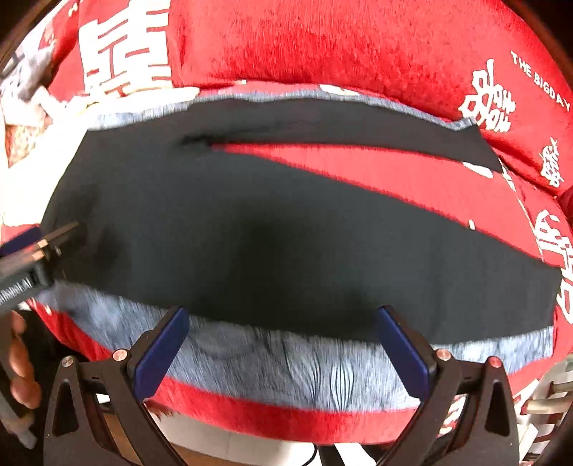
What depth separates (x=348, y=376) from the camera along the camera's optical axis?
0.127 m

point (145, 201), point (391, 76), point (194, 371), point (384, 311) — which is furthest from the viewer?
point (391, 76)

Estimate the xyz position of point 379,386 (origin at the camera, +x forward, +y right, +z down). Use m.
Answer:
(0.122, 0.070, 0.100)

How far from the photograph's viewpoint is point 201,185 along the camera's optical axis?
17.1cm

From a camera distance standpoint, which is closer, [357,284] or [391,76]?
[357,284]

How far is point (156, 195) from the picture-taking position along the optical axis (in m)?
0.170

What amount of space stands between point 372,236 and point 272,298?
0.087 m

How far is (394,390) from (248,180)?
7.77 inches

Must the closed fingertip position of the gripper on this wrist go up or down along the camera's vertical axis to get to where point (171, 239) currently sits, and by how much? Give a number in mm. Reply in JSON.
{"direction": "up", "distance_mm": 40}

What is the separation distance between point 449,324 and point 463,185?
0.607 feet

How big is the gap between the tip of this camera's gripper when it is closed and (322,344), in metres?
0.041

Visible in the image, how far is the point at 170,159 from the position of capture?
18.6cm

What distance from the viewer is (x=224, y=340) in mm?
138

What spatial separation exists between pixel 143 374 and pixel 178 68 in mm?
534

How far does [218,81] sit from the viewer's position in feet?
1.155

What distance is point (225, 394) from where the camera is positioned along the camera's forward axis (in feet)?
0.401

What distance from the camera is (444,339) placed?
12.4 centimetres

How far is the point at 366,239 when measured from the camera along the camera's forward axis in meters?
0.156

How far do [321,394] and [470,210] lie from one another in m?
0.240

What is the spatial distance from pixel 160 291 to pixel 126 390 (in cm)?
10.2

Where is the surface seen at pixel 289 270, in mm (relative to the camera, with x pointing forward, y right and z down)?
(148, 5, 18)

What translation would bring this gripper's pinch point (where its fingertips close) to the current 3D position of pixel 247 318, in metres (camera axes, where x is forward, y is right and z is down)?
(0.010, -0.023, 0.012)

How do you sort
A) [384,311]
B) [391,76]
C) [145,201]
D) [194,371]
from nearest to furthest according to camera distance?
[384,311] → [194,371] → [145,201] → [391,76]

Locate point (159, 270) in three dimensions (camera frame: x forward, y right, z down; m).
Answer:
(0.147, -0.091, 0.020)

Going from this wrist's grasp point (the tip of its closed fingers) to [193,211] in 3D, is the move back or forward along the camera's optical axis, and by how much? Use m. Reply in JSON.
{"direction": "forward", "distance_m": 0.034}

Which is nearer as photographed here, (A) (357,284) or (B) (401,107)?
(A) (357,284)

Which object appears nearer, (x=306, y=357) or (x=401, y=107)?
(x=306, y=357)
